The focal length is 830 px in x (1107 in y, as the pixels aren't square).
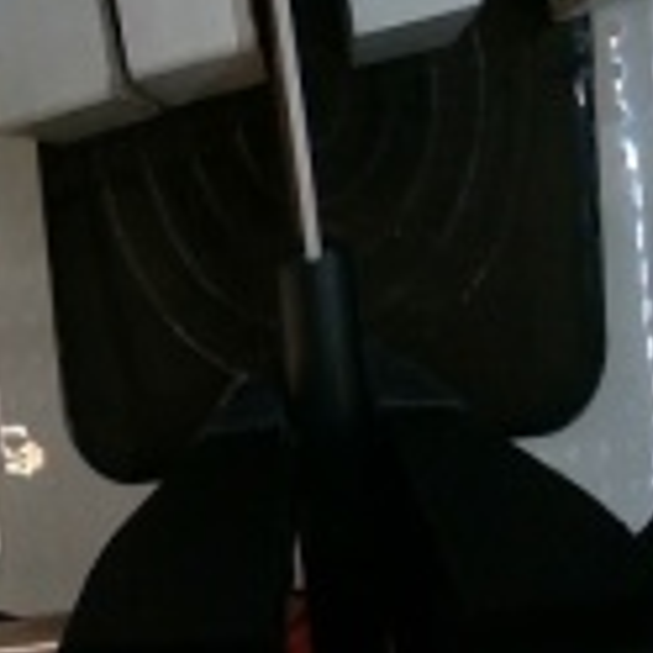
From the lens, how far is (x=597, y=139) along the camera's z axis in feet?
0.64

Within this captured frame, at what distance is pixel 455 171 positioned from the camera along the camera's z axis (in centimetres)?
19.5

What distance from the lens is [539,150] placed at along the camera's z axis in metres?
0.20

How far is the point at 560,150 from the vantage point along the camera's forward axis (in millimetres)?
196

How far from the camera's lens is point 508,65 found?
197 millimetres

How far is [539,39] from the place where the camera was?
197 mm

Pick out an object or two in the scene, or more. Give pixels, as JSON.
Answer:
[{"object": "knife", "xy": [297, 150]}]

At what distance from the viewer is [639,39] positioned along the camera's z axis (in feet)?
0.64

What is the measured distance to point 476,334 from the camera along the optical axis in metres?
0.20

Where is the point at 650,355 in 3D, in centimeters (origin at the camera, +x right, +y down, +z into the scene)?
(7.5, 0.5, 19.5)

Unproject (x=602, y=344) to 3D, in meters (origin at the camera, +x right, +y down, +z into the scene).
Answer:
(0.064, 0.003, 0.195)
